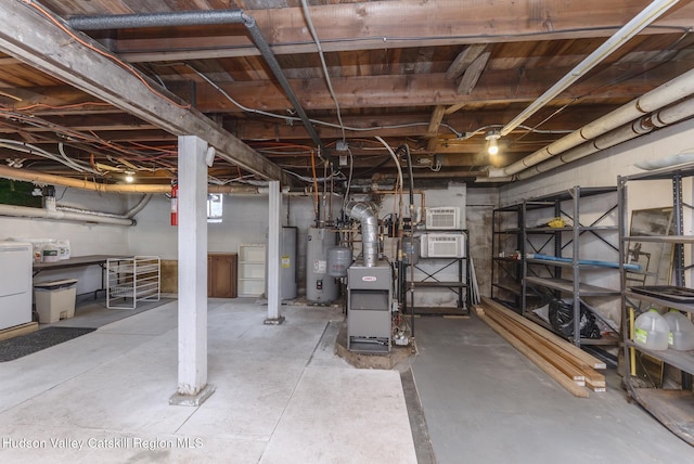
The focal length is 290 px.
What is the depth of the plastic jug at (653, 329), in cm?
219.5
